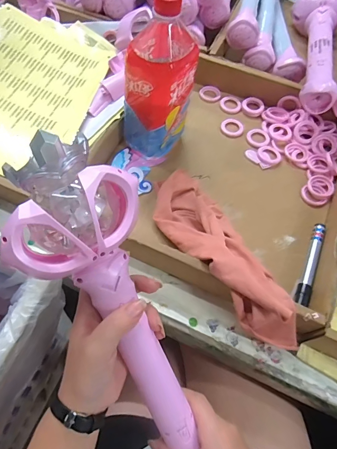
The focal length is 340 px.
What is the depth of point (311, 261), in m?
0.435
